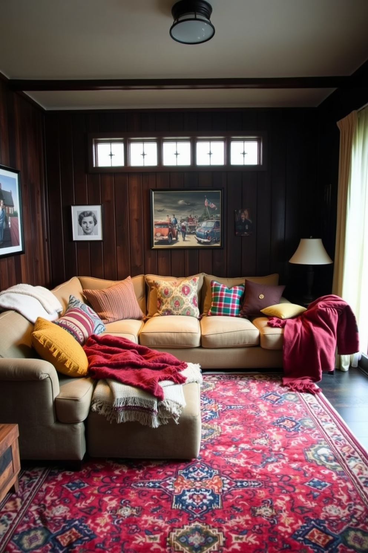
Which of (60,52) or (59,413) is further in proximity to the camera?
(60,52)

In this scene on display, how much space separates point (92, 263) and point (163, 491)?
297 centimetres

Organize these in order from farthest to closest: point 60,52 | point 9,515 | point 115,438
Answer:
point 60,52 > point 115,438 > point 9,515

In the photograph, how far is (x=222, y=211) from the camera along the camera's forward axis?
4504 mm

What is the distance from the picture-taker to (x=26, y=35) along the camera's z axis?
275 centimetres

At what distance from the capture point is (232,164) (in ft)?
14.7

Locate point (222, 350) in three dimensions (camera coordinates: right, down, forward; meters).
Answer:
(0.35, 0.68, 3.64)

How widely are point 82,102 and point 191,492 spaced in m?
3.83

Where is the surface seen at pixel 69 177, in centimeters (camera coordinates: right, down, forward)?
(-131, -113, 448)

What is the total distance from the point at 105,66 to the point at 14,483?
3.12 meters

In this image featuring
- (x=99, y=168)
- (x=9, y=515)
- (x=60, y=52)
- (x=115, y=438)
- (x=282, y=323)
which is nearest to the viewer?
(x=9, y=515)

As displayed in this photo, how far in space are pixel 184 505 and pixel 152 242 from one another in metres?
3.01

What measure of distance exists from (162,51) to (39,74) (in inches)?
46.4

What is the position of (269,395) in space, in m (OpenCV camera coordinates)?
(0.70, 0.97, 3.20)

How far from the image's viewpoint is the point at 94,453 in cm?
238

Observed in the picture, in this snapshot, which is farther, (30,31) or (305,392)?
(305,392)

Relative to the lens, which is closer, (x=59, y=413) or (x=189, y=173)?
(x=59, y=413)

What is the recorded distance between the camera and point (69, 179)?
4488 mm

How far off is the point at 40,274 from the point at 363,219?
3294mm

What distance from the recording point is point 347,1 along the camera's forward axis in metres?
2.38

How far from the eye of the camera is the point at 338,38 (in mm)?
2820

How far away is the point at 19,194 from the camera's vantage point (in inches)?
146

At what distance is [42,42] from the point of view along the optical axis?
9.41ft
